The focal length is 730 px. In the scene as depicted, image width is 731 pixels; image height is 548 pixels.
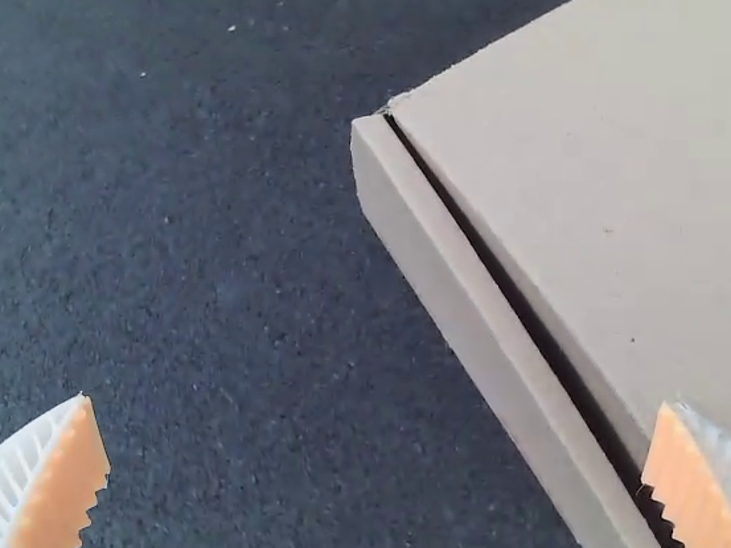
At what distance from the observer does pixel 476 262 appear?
135 millimetres

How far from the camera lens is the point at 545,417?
5.20 inches

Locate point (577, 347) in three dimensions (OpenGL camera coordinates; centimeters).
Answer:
(3.9, -1.3, -12.9)

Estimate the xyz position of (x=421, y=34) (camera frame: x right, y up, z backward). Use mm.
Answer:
(19, 82, -237)

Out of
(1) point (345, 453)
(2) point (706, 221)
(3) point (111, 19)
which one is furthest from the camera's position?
(3) point (111, 19)

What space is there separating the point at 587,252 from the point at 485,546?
0.120 m

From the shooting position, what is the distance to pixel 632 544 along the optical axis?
0.125 meters

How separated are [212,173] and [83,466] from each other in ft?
0.439

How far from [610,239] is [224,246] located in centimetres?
13.2

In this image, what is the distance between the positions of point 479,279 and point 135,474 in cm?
14.1

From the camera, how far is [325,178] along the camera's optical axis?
23.0 centimetres

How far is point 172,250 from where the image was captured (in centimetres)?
22.8

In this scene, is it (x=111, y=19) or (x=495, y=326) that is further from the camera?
(x=111, y=19)

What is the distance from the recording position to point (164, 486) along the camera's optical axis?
216 mm

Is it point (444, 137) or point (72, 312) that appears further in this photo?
point (72, 312)

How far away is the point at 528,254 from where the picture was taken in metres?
0.132

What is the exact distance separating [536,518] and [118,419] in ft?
0.449

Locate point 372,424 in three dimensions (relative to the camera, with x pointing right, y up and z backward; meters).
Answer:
(0.002, -0.046, -0.218)

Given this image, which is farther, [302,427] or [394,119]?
[302,427]

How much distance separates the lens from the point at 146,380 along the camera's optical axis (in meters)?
0.221

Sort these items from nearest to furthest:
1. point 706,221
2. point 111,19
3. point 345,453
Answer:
point 706,221, point 345,453, point 111,19

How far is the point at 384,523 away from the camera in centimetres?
21.3

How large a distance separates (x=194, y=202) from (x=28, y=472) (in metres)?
0.141
